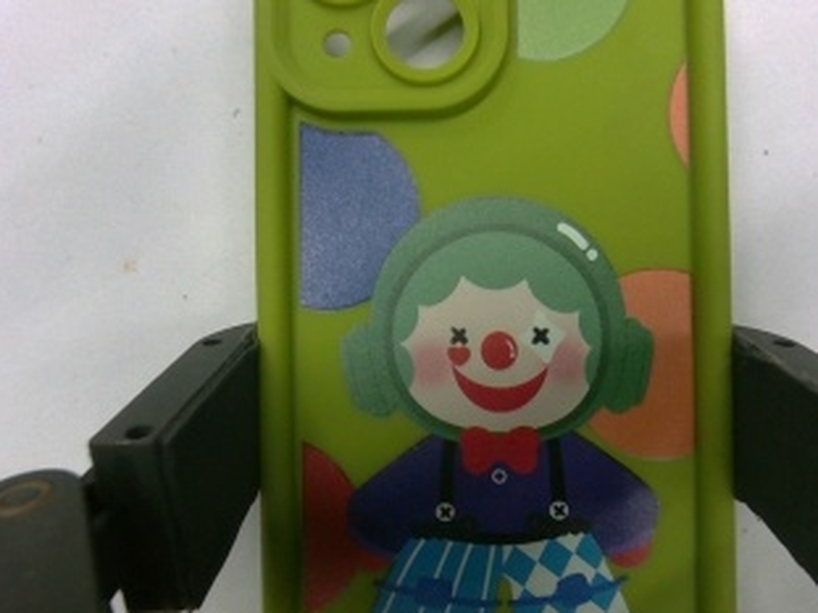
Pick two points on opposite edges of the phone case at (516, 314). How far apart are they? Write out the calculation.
Real size ≈ 6.6 cm
Edge pixels: (261, 317), (727, 313)
Size in the image = sqrt((727 - 261)^2 + (317 - 313)^2) = 466 px
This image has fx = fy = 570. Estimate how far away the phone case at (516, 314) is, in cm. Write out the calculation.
Distance = focal length * real size / size in the image = 570 * 6.6 / 466 = 8.1 cm
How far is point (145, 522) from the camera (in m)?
0.06
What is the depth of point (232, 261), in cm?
10.4
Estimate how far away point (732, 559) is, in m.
0.08
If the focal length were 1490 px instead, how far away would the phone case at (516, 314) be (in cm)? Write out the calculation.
Distance = focal length * real size / size in the image = 1490 * 6.6 / 466 = 21.1 cm
